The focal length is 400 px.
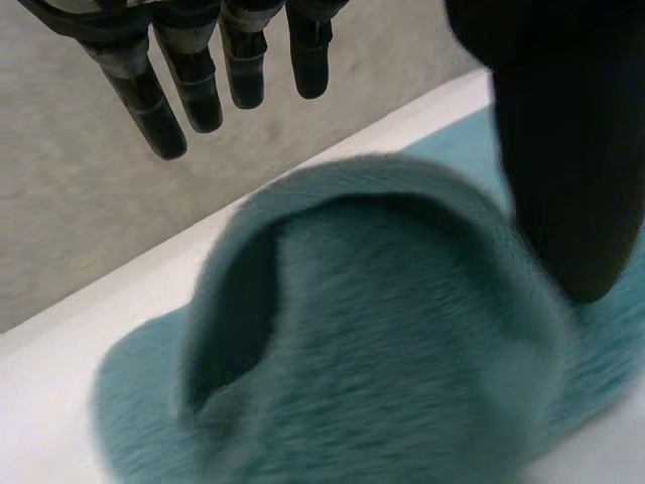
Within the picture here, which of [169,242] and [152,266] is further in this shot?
[169,242]

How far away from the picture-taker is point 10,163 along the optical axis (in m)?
0.487

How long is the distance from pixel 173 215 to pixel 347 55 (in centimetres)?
42.2

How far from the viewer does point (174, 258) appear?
47.0 centimetres

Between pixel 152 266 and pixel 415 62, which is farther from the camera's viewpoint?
pixel 415 62

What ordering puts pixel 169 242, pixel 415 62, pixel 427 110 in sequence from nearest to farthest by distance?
pixel 169 242 < pixel 427 110 < pixel 415 62

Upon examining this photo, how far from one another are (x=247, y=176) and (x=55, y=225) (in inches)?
10.85

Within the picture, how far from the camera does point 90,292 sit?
0.493 metres

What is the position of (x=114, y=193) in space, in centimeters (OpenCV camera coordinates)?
(-29.2, -7.3, 54.9)

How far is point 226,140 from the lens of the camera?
622 mm

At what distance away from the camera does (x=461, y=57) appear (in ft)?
2.846

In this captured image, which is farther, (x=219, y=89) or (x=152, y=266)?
(x=219, y=89)

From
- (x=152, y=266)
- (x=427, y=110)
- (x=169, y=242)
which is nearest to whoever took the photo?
(x=152, y=266)

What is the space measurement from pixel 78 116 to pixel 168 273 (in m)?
0.273

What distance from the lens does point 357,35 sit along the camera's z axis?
726mm

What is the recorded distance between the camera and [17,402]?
28.5cm

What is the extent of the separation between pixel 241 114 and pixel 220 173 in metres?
0.101

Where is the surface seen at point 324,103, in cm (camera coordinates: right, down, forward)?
(0.1, -25.3, 70.3)

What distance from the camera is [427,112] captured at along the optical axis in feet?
2.110

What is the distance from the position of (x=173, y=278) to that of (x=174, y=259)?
0.071m

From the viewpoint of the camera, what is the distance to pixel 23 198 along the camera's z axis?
49.8 cm

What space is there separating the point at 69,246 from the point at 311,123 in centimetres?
42.3

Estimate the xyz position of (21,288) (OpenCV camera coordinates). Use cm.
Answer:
(-38.9, 5.6, 50.5)
